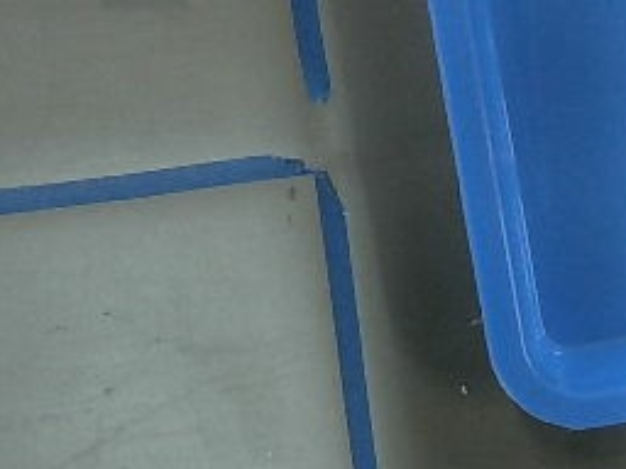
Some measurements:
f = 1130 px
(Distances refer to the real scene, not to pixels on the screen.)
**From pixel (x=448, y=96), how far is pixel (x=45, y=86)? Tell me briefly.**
Somewhere around 16.0 centimeters.

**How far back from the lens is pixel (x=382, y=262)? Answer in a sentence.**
The camera is 46.0 centimeters from pixel (x=382, y=262).

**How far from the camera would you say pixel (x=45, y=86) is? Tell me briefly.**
Somewhere near 45.3 centimeters.

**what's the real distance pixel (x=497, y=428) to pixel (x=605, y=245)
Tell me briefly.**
Approximately 8.8 centimeters.

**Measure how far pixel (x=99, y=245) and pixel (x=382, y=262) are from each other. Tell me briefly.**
11.5 centimeters or so.

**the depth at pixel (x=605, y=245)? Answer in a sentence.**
The depth is 45.4 centimeters.

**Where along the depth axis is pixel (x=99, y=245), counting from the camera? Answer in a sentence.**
I'd say 46.3 centimeters.

